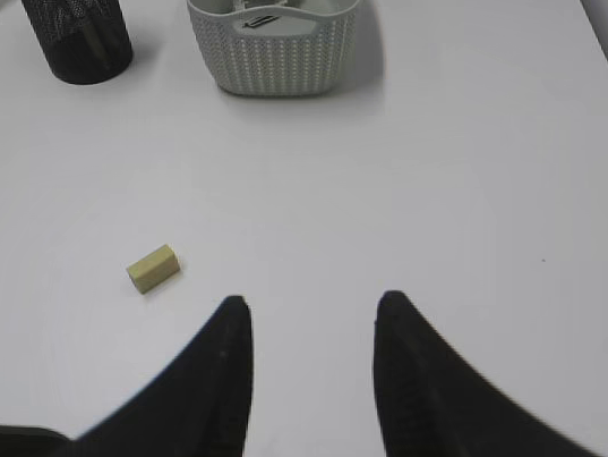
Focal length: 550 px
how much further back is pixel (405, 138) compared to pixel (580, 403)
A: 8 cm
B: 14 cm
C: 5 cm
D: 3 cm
B
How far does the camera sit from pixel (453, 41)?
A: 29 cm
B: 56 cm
B
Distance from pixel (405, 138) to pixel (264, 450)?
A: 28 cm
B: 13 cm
A
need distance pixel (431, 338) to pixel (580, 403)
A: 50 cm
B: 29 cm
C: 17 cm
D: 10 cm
B
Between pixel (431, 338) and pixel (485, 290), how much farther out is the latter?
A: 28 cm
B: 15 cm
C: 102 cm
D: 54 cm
A
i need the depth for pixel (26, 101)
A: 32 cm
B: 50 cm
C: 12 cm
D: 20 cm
B
